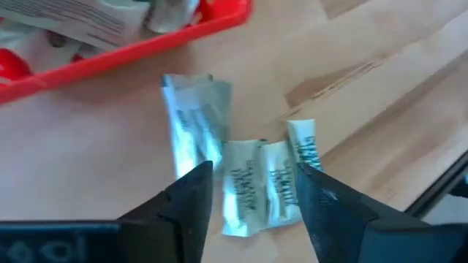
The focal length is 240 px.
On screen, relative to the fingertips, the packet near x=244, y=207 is lower.
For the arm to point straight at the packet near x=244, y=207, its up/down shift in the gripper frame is 4.0 cm down.
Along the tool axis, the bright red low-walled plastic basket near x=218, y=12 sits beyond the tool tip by 2.2 cm.
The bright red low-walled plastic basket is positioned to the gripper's left.
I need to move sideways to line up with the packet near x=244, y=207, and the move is 0.5 cm left.
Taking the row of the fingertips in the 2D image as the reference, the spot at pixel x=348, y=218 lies below it.
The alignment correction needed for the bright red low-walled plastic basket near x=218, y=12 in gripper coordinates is 1.8 cm left and 7.1 cm up.
